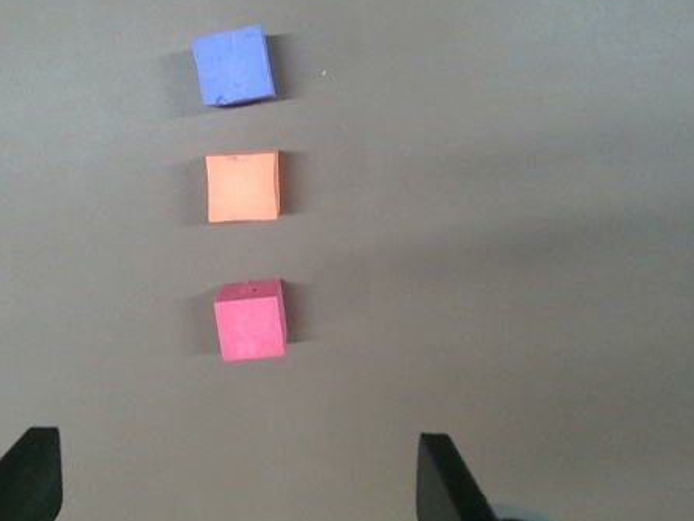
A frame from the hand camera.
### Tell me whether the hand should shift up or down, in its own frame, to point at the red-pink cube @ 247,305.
Down.

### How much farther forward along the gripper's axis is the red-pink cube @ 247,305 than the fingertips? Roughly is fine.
40 cm.

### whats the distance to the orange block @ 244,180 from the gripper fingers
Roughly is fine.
40 cm.

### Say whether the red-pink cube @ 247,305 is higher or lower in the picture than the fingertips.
Higher.

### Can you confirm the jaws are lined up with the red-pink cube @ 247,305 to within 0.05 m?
Yes.

